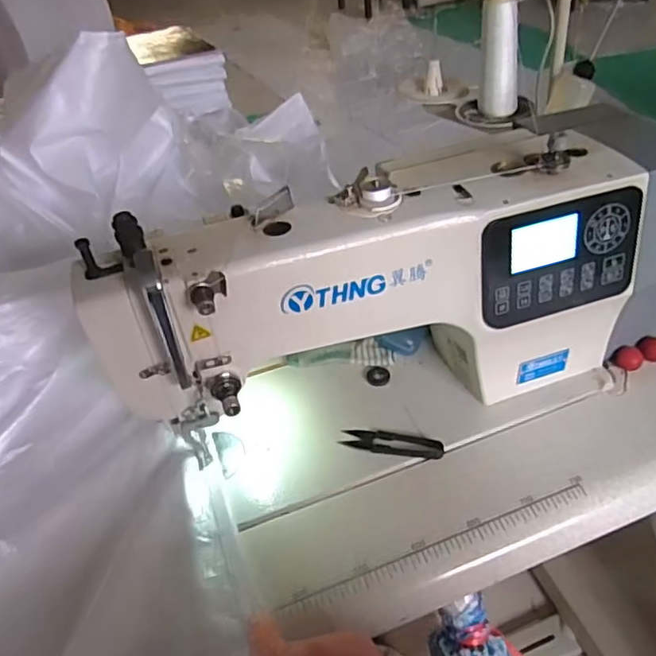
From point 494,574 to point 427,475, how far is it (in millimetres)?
98

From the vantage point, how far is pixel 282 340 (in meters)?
0.484

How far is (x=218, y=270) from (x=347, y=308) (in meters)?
0.109

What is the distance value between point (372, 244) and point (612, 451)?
0.308 meters

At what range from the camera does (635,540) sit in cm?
120.5

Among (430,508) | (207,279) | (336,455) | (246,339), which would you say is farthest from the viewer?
(336,455)

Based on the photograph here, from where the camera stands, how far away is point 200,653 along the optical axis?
1.498ft

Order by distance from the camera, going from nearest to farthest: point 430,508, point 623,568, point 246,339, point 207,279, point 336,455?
1. point 207,279
2. point 246,339
3. point 430,508
4. point 336,455
5. point 623,568

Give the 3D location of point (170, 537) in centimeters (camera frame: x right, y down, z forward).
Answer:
(-13.2, 17.6, 52.5)

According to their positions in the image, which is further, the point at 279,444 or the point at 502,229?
the point at 279,444

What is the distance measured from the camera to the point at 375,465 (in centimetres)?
56.3

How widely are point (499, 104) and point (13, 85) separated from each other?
0.755m

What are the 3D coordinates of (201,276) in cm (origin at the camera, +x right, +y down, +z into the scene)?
(-8.8, -3.6, 42.8)

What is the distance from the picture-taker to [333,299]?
0.470m

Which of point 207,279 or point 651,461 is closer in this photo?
point 207,279

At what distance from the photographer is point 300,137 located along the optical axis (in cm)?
202.9

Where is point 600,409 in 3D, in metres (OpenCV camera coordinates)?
(0.273, 0.081, 0.592)

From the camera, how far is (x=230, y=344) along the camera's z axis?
470mm

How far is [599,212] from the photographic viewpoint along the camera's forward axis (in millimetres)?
492

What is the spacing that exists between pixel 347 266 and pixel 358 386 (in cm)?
21.9

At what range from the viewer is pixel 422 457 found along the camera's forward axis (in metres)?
0.563

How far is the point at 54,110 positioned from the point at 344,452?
2.237 feet

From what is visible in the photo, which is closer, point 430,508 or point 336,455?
point 430,508
